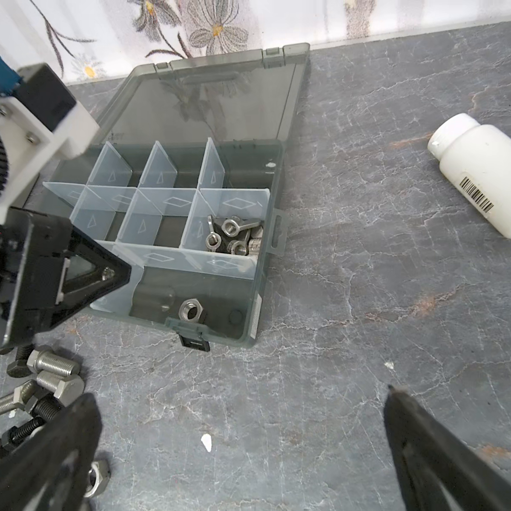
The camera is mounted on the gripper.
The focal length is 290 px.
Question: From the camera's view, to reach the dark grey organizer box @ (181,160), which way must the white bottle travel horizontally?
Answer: Left

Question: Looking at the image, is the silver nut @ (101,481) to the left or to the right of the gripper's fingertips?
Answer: Left

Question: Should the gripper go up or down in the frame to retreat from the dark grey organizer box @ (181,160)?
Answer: Down

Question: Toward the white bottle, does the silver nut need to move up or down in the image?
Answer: Up

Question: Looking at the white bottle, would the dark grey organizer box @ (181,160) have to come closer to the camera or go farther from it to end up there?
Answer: Closer

